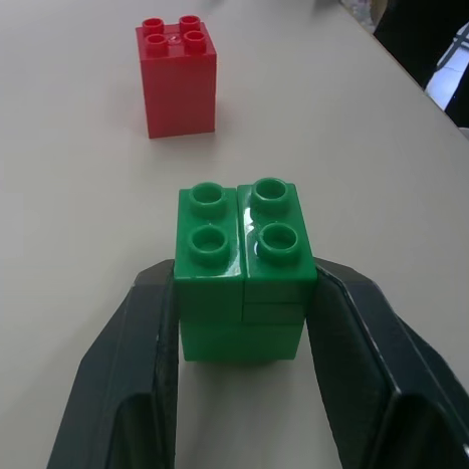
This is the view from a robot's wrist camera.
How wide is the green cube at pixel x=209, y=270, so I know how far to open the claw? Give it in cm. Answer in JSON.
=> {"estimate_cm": 1.5}
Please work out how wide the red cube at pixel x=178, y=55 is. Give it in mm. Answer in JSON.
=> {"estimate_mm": 31}
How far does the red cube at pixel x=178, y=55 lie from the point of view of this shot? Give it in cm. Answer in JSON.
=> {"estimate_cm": 16.4}
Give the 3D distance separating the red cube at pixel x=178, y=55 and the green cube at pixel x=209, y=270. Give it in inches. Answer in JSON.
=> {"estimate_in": 4.5}
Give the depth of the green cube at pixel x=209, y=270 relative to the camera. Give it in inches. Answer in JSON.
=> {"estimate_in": 3.4}
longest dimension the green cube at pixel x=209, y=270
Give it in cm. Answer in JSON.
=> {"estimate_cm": 3.5}
